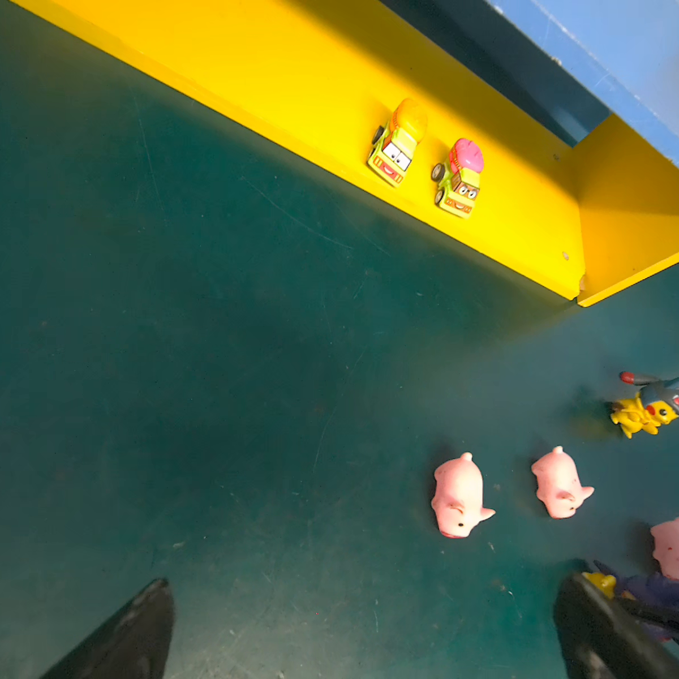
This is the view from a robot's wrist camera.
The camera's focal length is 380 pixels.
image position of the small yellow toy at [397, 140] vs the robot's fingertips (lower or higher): higher
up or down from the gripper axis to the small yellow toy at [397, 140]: up
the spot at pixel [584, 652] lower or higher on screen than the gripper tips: lower
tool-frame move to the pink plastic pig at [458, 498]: 2.2 inches right, 3.3 inches down and 4.5 inches forward
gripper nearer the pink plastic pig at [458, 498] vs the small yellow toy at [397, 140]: pink plastic pig
